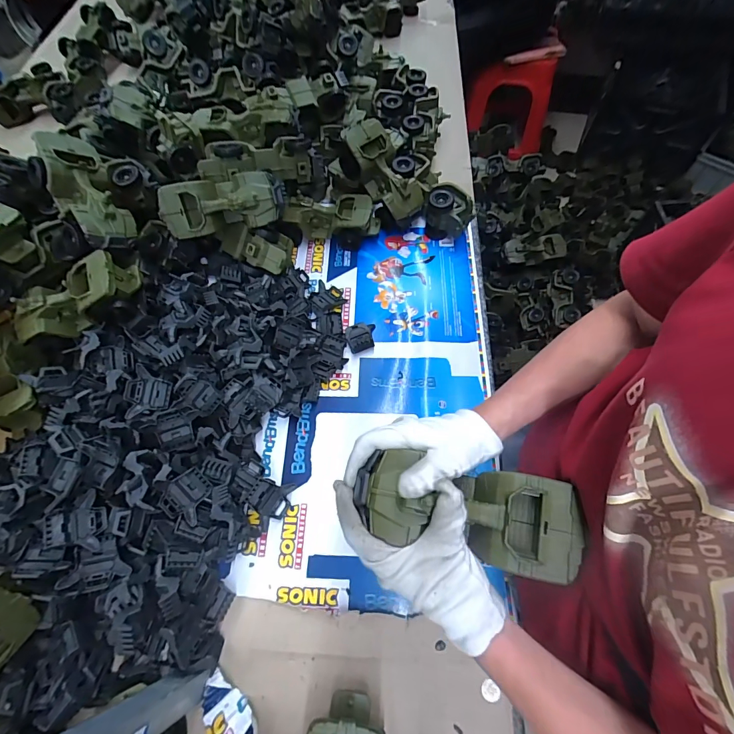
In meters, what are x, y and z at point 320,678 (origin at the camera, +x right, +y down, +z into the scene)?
(-0.053, 0.360, 0.442)

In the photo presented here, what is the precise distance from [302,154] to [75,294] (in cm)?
40.3

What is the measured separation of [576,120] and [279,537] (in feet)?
7.125

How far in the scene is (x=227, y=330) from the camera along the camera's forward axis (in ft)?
1.904

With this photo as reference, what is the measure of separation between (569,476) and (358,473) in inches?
7.21

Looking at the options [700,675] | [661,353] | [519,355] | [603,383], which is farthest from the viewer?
[519,355]

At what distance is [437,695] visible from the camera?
426 millimetres

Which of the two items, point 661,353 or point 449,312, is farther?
point 449,312

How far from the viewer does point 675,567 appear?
0.203 m

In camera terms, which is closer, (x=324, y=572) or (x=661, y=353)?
(x=661, y=353)

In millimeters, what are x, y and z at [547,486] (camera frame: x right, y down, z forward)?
(150, 99, 317)

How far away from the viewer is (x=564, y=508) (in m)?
0.310

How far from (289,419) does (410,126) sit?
0.620m

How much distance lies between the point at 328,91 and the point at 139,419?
0.676 m

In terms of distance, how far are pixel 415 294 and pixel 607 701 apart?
54.5 cm

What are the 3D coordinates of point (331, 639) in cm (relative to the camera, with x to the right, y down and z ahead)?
(-4.2, 32.4, 45.4)

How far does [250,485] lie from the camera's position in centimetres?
52.4

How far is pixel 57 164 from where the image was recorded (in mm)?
526

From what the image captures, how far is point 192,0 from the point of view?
80.8cm

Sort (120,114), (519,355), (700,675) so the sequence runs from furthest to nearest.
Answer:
(519,355) > (120,114) > (700,675)

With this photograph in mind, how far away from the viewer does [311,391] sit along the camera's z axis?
22.78 inches

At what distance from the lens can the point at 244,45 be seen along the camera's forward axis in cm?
73.1

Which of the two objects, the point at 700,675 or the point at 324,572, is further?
the point at 324,572
